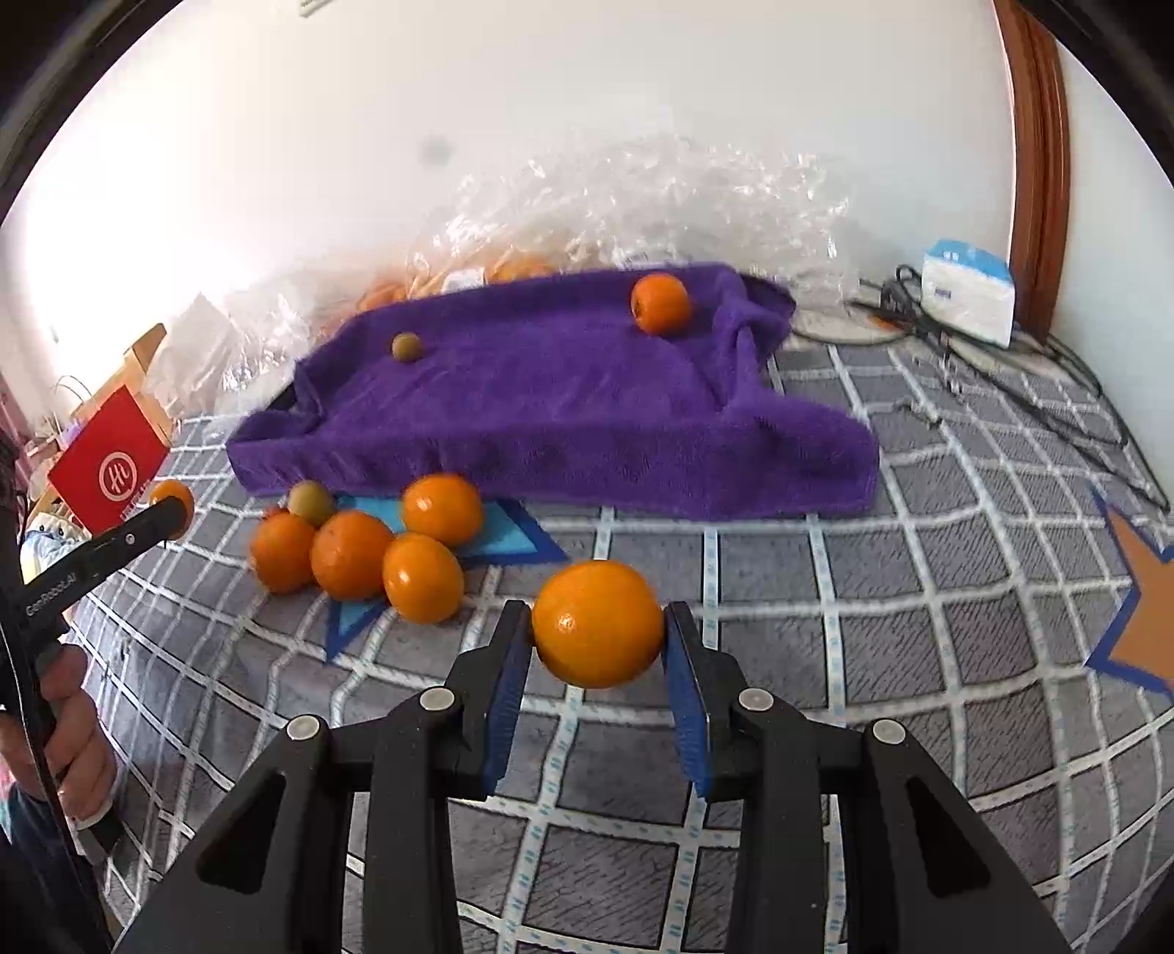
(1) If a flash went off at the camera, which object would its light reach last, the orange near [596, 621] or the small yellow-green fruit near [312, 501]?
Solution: the small yellow-green fruit
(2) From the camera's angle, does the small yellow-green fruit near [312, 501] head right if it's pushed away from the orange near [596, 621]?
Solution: no
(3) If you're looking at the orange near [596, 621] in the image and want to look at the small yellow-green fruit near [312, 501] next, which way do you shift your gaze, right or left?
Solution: left
